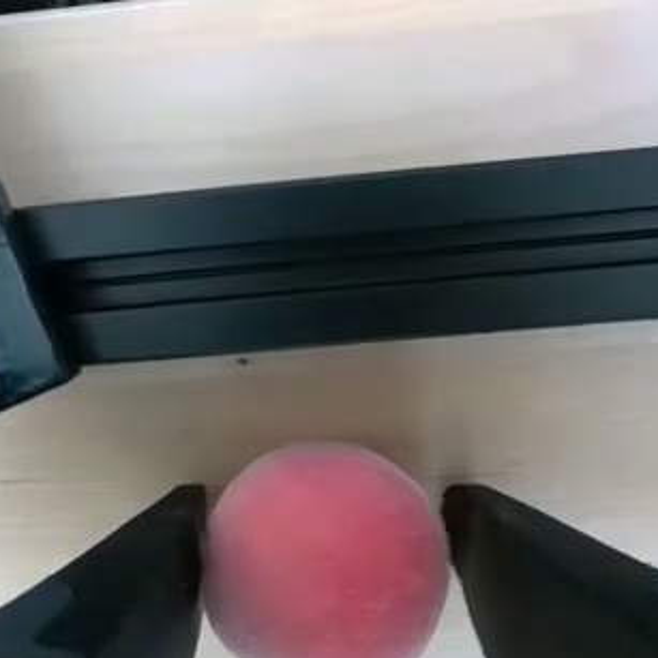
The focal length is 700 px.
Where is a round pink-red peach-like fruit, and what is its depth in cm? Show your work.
Position in the image: (326, 562)
Endpoints: (204, 547), (448, 582)
Size in the image = √((448 − 204)² + (582 − 547)²) = 246 px
Physical size ≈ 3.3 cm
Distance = focal length × physical size / size in the image = 700 × 3.3 / 246 = 9.4 cm
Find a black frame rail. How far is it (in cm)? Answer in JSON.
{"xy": [429, 204], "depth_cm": 9.0}
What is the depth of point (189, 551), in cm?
8.9
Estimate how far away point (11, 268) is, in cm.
8.1
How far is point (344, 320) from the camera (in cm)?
9.5
